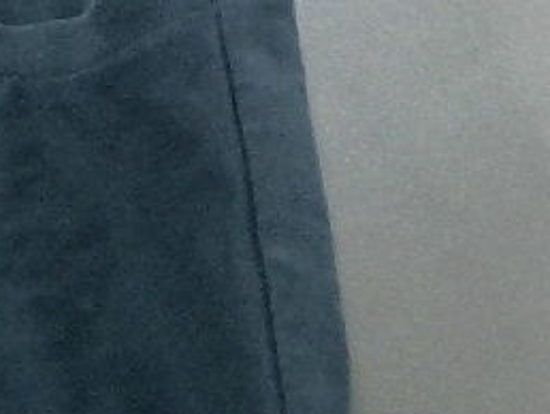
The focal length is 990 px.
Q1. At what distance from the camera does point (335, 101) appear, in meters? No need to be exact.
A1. 0.23 m

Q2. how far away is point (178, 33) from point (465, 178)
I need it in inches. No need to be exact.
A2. 3 in

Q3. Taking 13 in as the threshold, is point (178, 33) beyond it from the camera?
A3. no

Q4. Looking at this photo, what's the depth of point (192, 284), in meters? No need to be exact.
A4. 0.22 m

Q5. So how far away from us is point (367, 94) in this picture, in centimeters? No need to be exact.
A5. 23 cm

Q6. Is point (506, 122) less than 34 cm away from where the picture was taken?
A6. yes

